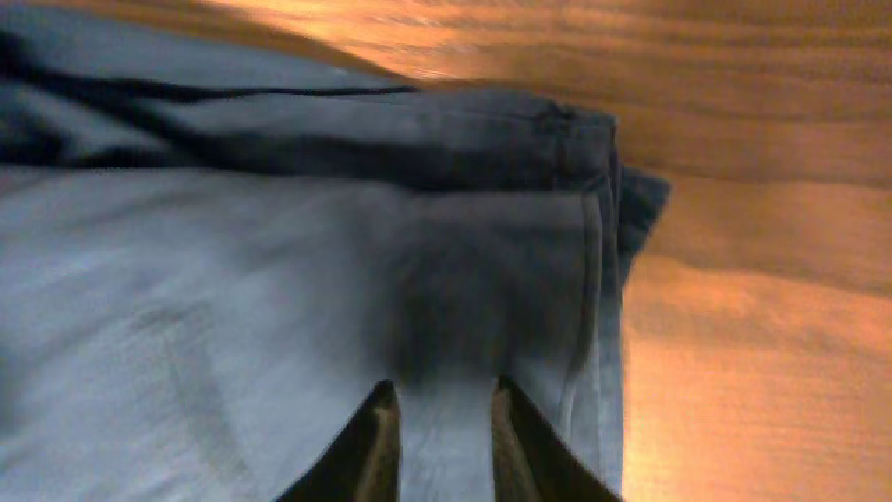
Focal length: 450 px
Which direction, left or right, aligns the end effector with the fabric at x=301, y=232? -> left
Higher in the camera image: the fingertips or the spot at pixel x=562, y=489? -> the fingertips
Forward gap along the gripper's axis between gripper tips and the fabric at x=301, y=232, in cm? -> about 5.3 cm
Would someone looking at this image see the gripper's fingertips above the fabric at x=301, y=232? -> no
